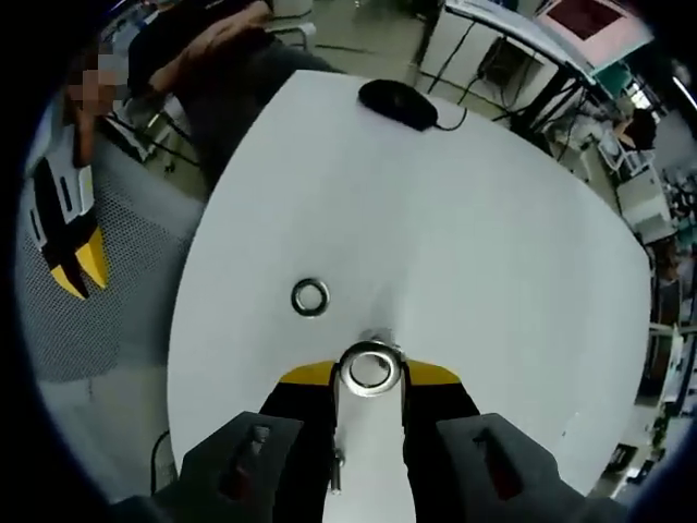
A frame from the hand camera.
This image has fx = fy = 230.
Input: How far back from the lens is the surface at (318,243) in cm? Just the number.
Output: 21.9
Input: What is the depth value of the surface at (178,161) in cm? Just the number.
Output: 99.3
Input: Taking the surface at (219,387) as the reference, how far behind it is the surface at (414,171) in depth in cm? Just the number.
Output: 6.9
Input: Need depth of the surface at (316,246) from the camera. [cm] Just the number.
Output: 21.8
